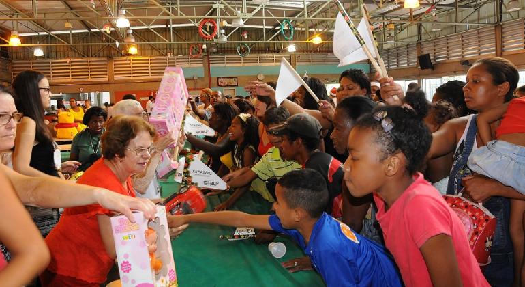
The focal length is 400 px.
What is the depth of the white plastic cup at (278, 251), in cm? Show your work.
Edges: (268, 249), (286, 249)
Real span ≈ 13.3 cm
Apparent span = 286 − 268 = 18 px
Depth = focal length × real span ÷ apparent span = 400 × 13.3 ÷ 18 = 295.6 cm
